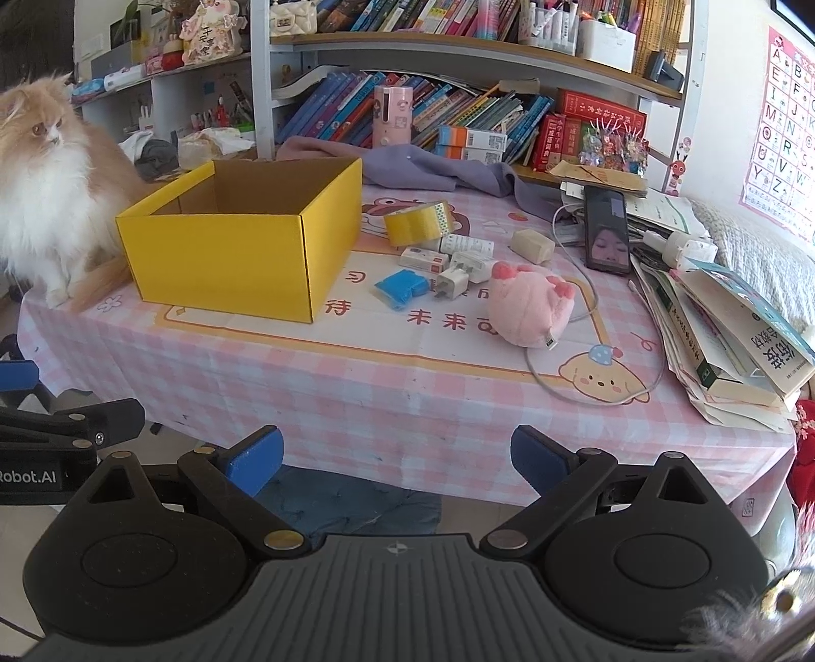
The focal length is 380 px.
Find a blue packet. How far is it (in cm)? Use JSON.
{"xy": [401, 286], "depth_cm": 41.1}
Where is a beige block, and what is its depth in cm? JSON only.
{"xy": [533, 246], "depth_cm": 49.9}
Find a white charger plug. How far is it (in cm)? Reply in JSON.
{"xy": [454, 281], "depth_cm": 41.0}
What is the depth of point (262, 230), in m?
0.316
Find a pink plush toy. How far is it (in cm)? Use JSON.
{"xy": [530, 304], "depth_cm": 32.5}
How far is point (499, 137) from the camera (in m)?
0.714
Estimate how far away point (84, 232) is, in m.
0.372
